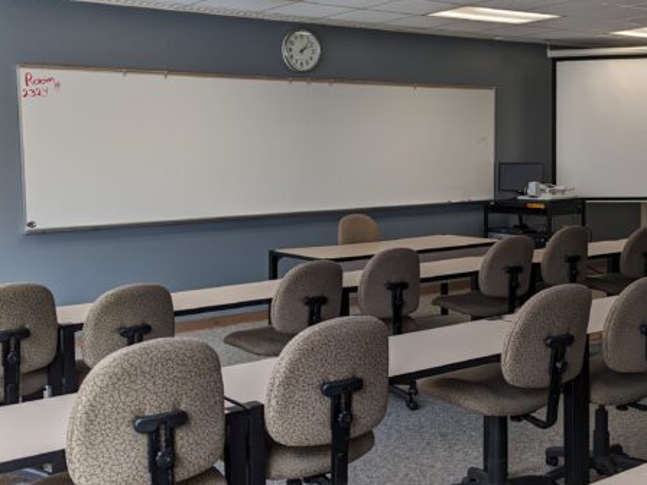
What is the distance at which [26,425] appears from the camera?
8.07 ft

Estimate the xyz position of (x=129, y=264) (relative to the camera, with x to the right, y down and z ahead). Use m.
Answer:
(-1.52, 0.17, 6.76)

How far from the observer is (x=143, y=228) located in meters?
6.80

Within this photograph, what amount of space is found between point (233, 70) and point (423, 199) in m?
2.40

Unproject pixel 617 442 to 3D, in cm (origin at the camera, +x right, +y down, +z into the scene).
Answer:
(148, 100, 422)

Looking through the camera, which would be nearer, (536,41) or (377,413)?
(377,413)

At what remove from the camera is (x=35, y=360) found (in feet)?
11.4

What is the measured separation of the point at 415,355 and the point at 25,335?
1.52 metres

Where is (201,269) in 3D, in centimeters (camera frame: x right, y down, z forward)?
(-101, 22, 712)

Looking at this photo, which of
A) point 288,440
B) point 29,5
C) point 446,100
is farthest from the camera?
point 446,100

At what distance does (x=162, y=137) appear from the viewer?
6766mm

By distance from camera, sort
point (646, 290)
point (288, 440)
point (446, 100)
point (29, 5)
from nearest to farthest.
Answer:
1. point (288, 440)
2. point (646, 290)
3. point (29, 5)
4. point (446, 100)

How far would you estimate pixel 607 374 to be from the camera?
3548 millimetres

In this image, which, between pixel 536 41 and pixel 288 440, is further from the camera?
pixel 536 41

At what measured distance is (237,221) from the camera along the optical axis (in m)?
7.29

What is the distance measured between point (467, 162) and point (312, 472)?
251 inches

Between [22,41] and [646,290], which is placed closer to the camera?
[646,290]

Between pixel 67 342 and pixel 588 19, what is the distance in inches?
220

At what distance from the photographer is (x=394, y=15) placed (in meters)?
7.02

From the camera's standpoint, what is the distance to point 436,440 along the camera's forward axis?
14.1ft

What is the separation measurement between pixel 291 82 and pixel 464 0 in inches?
69.4

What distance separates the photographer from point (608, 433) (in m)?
3.94

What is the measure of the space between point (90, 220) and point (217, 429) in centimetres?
451
